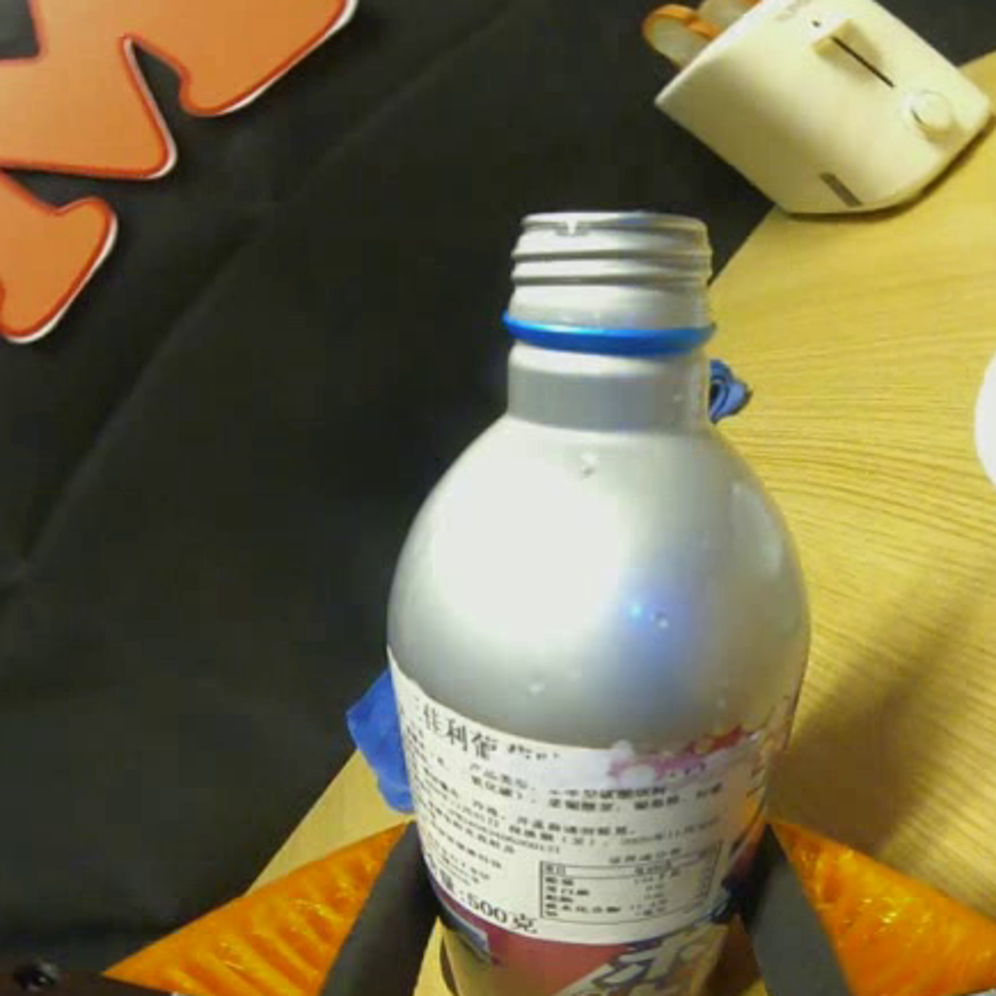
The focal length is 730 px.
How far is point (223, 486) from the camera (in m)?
0.450
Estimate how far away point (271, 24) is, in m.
0.367
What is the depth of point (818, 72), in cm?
30.3
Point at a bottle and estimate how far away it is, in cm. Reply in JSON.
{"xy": [601, 651], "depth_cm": 7.6}
